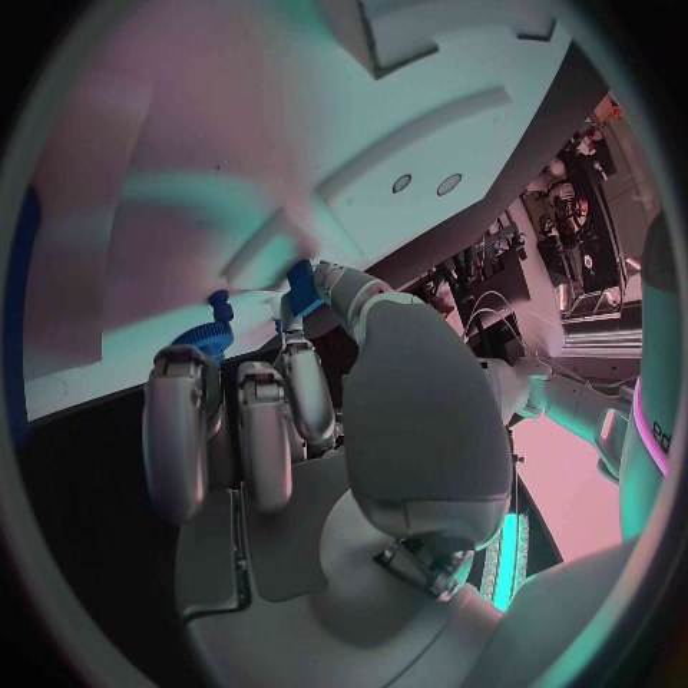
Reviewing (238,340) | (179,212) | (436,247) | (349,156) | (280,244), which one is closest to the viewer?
(179,212)

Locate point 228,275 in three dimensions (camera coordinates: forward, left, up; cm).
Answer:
(9.7, 6.3, 3.1)

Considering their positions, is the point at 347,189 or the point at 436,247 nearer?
the point at 347,189

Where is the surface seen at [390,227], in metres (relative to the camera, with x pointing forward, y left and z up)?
(0.135, -0.040, 0.072)

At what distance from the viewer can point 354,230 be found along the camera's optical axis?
0.115 metres

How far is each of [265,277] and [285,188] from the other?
5.2 centimetres

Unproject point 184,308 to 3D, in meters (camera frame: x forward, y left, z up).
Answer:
(0.100, 0.100, 0.018)

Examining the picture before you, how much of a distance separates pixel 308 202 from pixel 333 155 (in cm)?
2.4

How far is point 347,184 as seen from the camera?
0.254 ft

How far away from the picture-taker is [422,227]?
166 millimetres

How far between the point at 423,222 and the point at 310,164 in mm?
133

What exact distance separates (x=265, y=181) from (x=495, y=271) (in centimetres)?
146.9

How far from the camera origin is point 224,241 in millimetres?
78

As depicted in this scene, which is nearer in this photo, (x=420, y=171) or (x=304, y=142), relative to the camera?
(x=304, y=142)

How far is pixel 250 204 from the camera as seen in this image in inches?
2.71

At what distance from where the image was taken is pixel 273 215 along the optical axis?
0.082 metres

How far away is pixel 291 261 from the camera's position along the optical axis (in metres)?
0.116

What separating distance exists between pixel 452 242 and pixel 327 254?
34.0 cm

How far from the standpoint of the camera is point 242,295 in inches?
5.34

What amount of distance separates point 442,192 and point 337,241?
0.085 m

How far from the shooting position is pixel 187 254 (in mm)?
69

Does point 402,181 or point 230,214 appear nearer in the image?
point 230,214

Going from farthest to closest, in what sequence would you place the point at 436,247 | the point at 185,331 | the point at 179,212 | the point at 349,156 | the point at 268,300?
the point at 436,247 > the point at 268,300 > the point at 185,331 > the point at 349,156 > the point at 179,212
